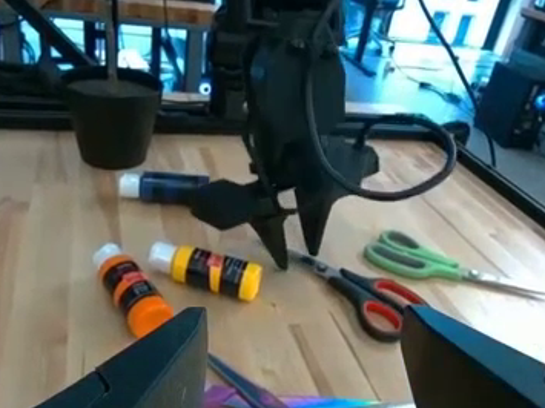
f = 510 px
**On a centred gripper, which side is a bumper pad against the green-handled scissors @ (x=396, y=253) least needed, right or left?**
left

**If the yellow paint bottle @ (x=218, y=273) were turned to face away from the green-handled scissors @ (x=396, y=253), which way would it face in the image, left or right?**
left

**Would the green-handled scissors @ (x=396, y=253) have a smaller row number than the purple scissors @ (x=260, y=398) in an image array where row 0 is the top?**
yes

